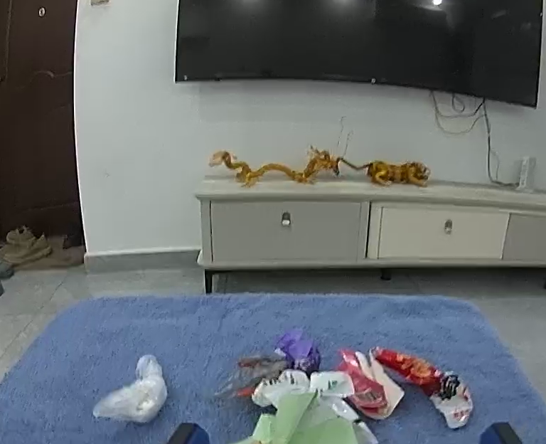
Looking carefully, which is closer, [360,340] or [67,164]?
[360,340]

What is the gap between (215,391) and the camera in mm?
398

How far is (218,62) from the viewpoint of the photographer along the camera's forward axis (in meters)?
1.674

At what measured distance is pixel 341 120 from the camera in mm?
1807

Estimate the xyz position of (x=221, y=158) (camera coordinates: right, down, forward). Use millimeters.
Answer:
(-204, -251, 1696)

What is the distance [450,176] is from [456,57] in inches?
21.99

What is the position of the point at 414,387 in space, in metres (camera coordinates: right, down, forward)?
(0.136, 0.159, 0.386)

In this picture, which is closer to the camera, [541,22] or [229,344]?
[229,344]

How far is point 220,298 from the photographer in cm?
58.7

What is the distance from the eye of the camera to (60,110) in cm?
234.4

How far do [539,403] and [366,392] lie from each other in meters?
0.183

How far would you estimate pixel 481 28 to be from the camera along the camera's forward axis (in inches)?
64.36

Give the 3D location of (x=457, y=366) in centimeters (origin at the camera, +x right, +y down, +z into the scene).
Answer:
(19.7, 15.1, 41.9)

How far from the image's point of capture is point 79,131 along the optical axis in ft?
5.935

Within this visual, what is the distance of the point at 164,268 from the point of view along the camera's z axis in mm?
1958

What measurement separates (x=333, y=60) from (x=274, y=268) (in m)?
0.901

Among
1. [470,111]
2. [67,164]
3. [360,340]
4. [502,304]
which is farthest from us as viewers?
[67,164]

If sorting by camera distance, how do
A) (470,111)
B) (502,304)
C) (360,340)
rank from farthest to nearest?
(470,111) → (502,304) → (360,340)

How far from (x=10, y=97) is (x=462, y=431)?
2.892 meters

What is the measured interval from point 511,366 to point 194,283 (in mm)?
1529

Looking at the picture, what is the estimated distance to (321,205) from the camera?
5.278 ft

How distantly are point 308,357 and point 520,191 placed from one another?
185.1cm

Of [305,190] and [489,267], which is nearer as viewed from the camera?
[305,190]
